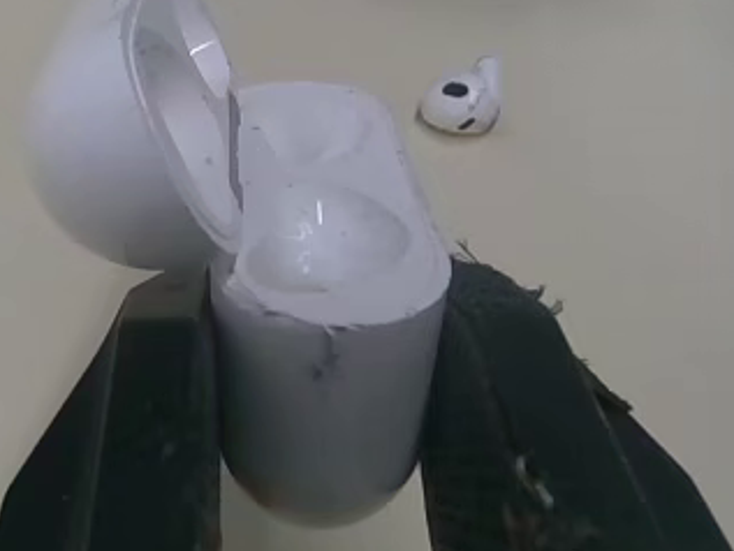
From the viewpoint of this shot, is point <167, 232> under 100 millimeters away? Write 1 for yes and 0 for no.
1

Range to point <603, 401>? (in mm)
Around 72 millimeters.

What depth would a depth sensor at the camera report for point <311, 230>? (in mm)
Around 80 millimeters.

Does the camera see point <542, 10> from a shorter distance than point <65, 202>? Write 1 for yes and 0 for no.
0

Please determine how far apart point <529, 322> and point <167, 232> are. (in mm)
Around 32 millimeters.

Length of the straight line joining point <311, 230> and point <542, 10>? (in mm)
Around 204 millimeters.

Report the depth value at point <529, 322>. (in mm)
Around 78 millimeters.

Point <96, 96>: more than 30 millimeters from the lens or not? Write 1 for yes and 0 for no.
1

